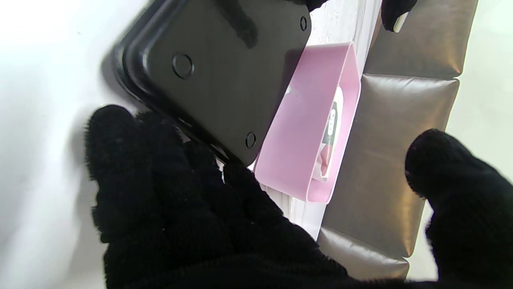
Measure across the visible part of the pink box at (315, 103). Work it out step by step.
Actual span ~ 15.3 cm
Opposite edges: (289, 195), (332, 44)
Apparent span = sqrt((332 - 289)**2 + (195 - 44)**2) = 157 px
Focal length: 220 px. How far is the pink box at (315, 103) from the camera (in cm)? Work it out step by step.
Depth = focal length * actual span / apparent span = 220 * 15.3 / 157 = 21.4 cm
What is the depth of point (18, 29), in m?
0.080
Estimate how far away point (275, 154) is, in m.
0.220
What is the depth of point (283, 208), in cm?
31.9
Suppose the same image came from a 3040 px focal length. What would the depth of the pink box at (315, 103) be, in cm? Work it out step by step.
Depth = focal length * actual span / apparent span = 3040 * 15.3 / 157 = 296.3 cm
